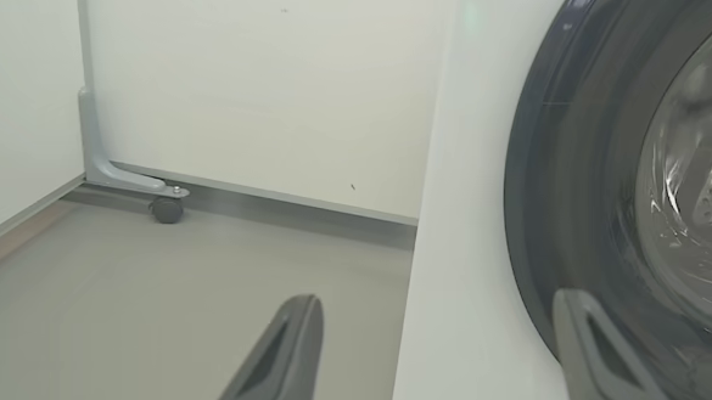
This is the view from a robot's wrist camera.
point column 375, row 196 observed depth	0.90 metres
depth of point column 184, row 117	0.91 metres
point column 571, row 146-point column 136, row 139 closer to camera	point column 571, row 146
